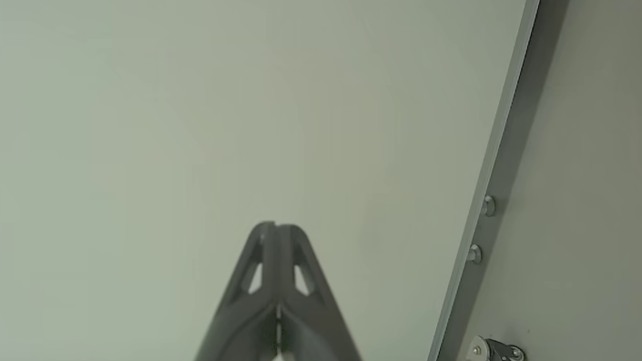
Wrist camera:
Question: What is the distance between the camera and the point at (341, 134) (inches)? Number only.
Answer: 26.8

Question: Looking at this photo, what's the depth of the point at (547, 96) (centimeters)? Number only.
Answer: 72.7

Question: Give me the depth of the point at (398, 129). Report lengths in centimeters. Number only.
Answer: 69.5

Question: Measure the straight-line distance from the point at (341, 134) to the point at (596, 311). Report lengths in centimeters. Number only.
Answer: 41.7

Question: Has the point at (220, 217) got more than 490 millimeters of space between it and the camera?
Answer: Yes.

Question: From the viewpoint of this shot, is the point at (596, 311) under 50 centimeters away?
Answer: No.

